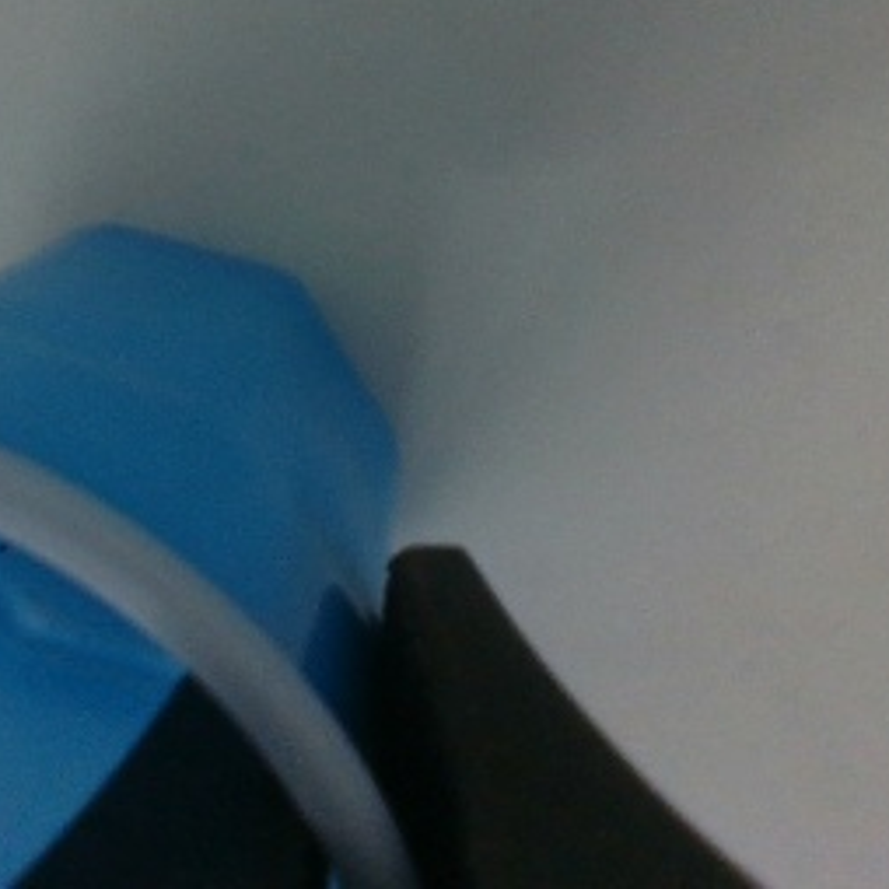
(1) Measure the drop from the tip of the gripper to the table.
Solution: 4 centimetres
